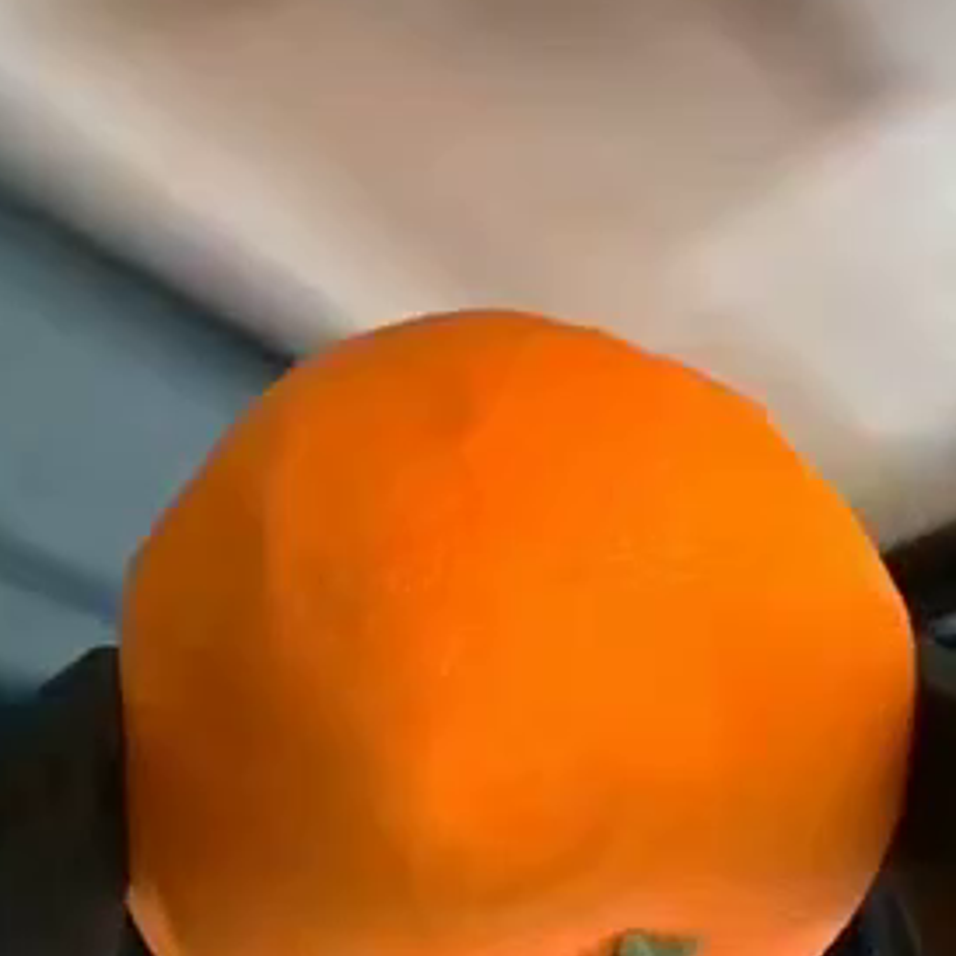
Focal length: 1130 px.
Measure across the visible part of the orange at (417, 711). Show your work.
Real span ≈ 6.2 cm
Edge pixels: (125, 721), (916, 695)
Apparent span = √((916 − 125)² + (721 − 695)²) = 791 px
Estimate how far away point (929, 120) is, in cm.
15.3
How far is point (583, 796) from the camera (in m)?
0.08
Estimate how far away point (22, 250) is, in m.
0.19
